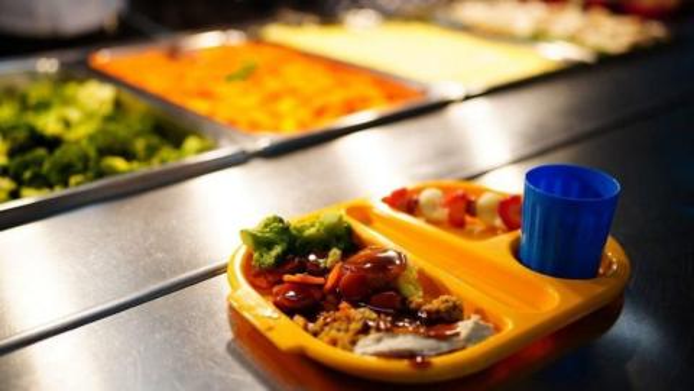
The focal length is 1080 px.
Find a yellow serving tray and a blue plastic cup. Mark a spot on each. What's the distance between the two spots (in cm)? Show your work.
Yellow serving tray: at (459, 274), depth ≈ 94.0 cm
Blue plastic cup: at (567, 219), depth ≈ 87.9 cm
Difference across the image ≈ 9.5 cm
Depth difference = 94.0 - 87.9 = 6.1 cm
Distance = √(difference across the image² + depth difference²) = √(9.5² + 6.1²) = 11.3 cm
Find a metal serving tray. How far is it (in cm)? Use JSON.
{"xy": [271, 136], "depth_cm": 128.8}
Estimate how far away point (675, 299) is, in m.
0.941
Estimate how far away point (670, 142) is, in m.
1.327
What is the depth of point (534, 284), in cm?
89.7
